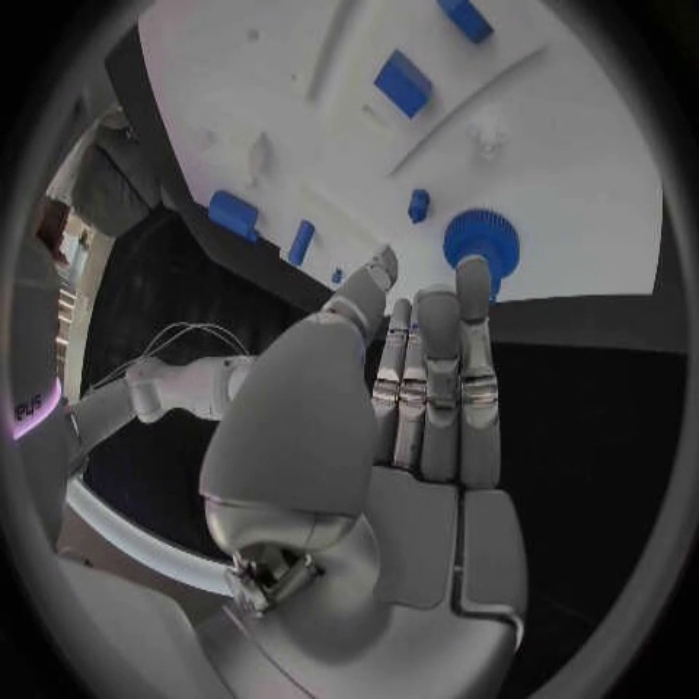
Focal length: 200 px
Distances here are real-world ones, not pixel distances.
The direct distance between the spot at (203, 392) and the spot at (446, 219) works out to 42.0 cm.
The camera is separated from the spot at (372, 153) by 10.2 cm.
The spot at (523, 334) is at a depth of 20.2 cm.
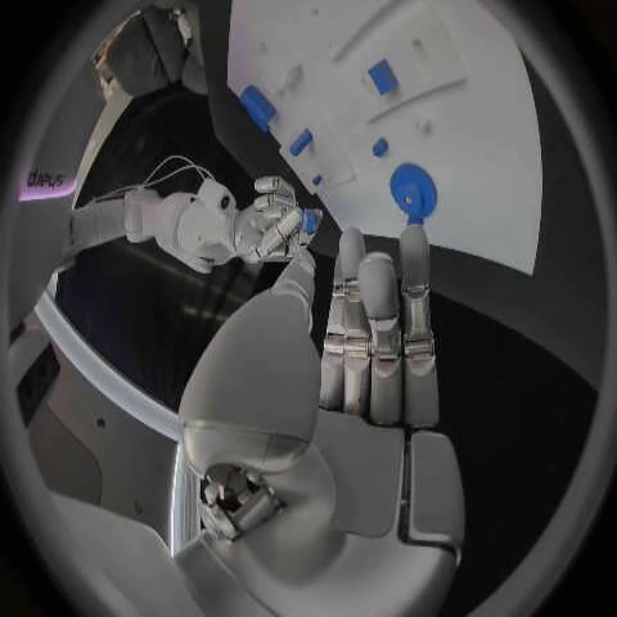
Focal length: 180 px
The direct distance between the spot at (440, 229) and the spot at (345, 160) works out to 15.2 cm.
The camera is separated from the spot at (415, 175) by 14.4 cm.
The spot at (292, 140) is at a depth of 25.3 cm.
